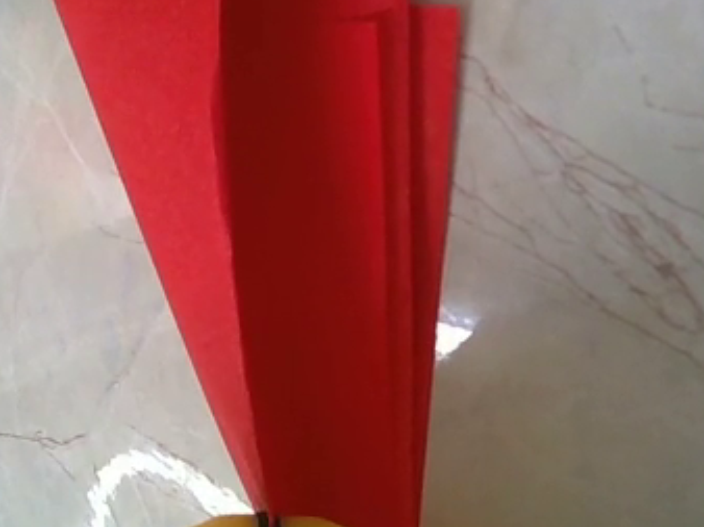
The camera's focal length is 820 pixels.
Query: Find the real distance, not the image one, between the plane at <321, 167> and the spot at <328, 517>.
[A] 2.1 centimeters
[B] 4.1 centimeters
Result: B
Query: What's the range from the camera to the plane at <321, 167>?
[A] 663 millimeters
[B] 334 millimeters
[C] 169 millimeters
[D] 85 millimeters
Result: D
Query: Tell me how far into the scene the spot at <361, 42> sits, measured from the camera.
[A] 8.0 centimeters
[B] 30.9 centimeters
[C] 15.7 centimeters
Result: A
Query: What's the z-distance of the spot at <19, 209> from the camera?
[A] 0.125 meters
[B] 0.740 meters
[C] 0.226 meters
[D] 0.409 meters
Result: A
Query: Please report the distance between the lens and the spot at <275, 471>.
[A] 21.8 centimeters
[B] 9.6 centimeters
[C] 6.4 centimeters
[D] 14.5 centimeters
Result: B
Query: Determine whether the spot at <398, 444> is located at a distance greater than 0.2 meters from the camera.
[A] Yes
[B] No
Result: B
